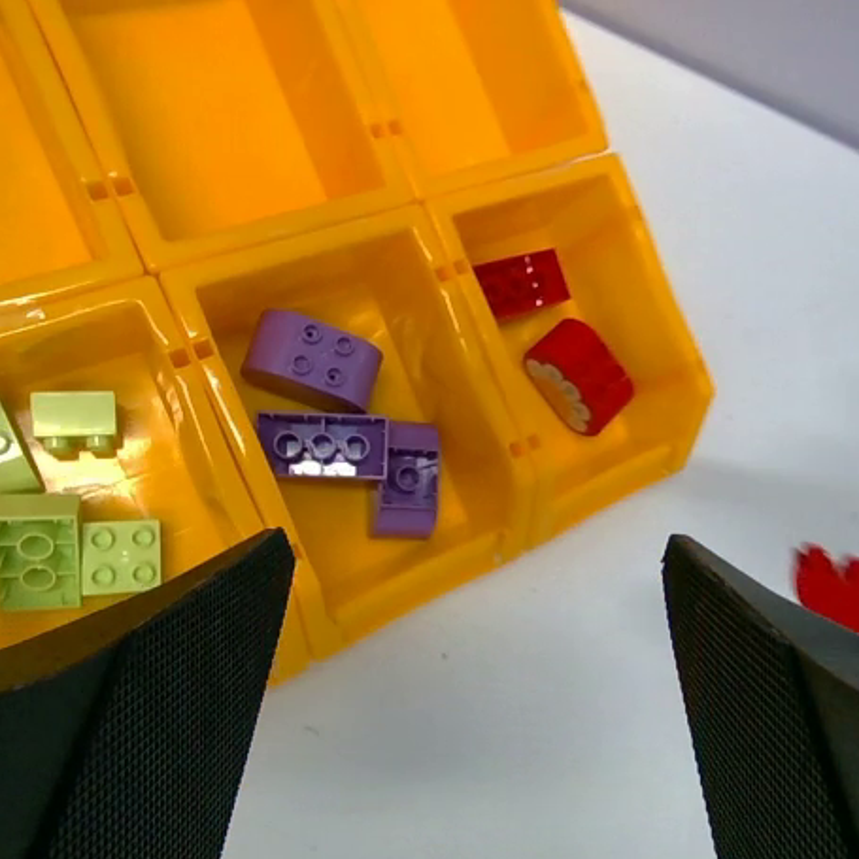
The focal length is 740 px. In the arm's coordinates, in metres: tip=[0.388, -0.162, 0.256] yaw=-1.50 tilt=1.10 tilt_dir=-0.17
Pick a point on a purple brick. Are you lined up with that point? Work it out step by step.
Purple brick: at (306, 446)
Where the gripper would land if lowered straight down: (285, 563)
Offset right in the picture ≈ 0.003 m
Offset up in the picture ≈ 0.056 m
Picture right, in the arm's axes = (cos(yaw), sin(yaw)) = (cos(-1.50), sin(-1.50)) = (0.071, -0.997)
Picture up, in the arm's axes = (-sin(yaw), cos(yaw)) = (0.997, 0.071)
Move = offset right × picture right + offset up × picture up = 0.003 × (0.071, -0.997) + 0.056 × (0.997, 0.071) = (0.056, 0.001) m
Goal = tip + move = (0.388, -0.162) + (0.056, 0.001) = (0.444, -0.161) m
Distance to move = √(0.056² + 0.001²) = 0.056 m
Lined up (within 0.02 m)? 0.056 ≥ 0.02, so no
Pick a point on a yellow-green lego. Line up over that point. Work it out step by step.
Yellow-green lego: at (34, 527)
Where the gripper would land if lowered straight down: (285, 563)
Offset right in the picture ≈ -0.106 m
Offset up in the picture ≈ 0.012 m
Picture right, in the arm's axes = (cos(yaw), sin(yaw)) = (cos(-1.50), sin(-1.50)) = (0.071, -0.997)
Picture up, in the arm's axes = (-sin(yaw), cos(yaw)) = (0.997, 0.071)
Move = offset right × picture right + offset up × picture up = -0.106 × (0.071, -0.997) + 0.012 × (0.997, 0.071) = (0.004, 0.107) m
Goal = tip + move = (0.388, -0.162) + (0.004, 0.107) = (0.392, -0.055) m
Distance to move = √(0.004² + 0.107²) = 0.107 m
Lined up already (within 0.02 m)? 0.107 ≥ 0.02, so no
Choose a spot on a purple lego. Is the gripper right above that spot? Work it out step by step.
Purple lego: at (303, 357)
Where the gripper would land if lowered straight down: (285, 563)
Offset right in the picture ≈ -0.004 m
Offset up in the picture ≈ 0.095 m
Picture right, in the arm's axes = (cos(yaw), sin(yaw)) = (cos(-1.50), sin(-1.50)) = (0.071, -0.997)
Picture up, in the arm's axes = (-sin(yaw), cos(yaw)) = (0.997, 0.071)
Move = offset right × picture right + offset up × picture up = -0.004 × (0.071, -0.997) + 0.095 × (0.997, 0.071) = (0.094, 0.011) m
Goal = tip + move = (0.388, -0.162) + (0.094, 0.011) = (0.482, -0.151) m
Distance to move = √(0.094² + 0.011²) = 0.095 m
Lined up (within 0.02 m)? 0.095 ≥ 0.02, so no
